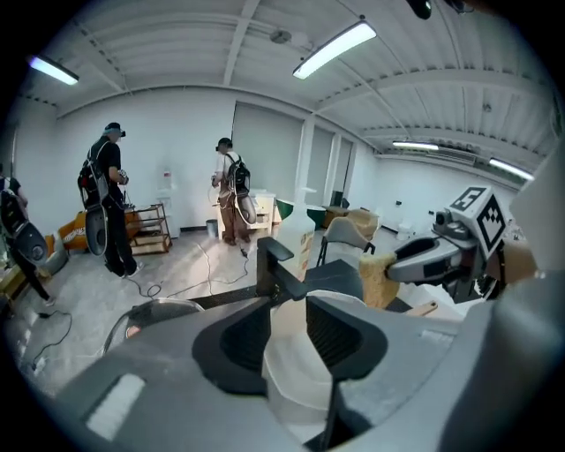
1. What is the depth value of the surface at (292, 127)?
2.50 meters.
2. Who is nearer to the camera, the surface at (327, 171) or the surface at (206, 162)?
The surface at (206, 162).
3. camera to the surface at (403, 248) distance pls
0.17 meters.
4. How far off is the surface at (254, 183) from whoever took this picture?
2.61 meters.
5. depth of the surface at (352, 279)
0.49 meters.
